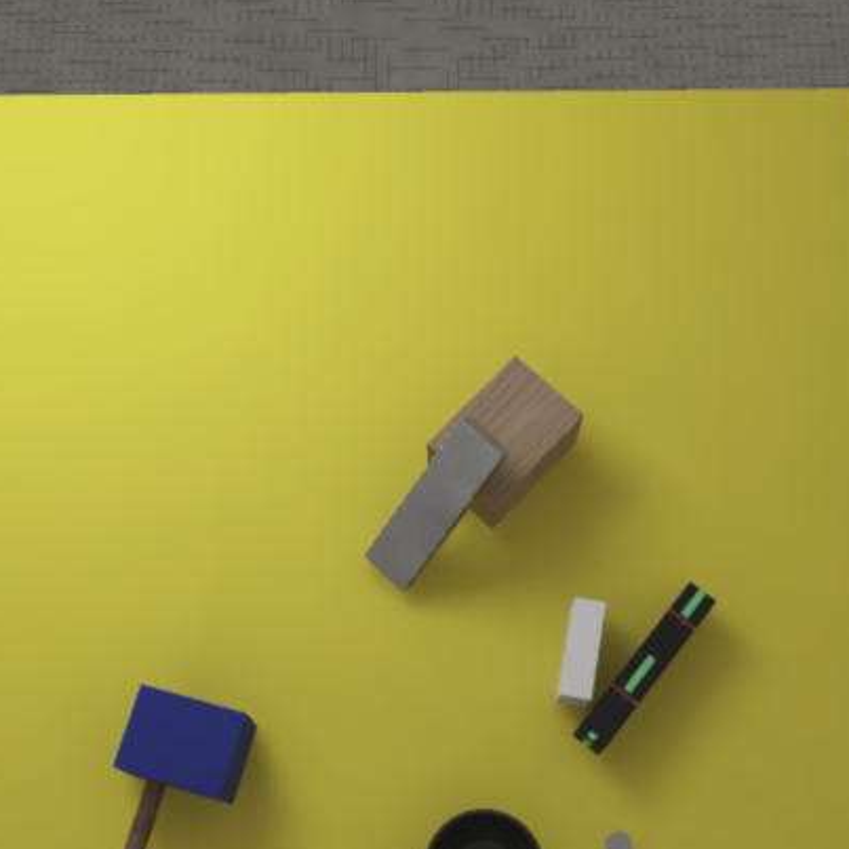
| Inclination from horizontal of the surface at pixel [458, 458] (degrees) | 41 |
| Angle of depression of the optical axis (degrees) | 70 |
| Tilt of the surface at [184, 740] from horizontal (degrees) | 0 |
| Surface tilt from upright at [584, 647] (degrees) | 90 |
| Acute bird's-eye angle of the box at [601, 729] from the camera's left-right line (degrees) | 51 |
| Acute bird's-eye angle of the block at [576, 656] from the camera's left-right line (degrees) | 79 |
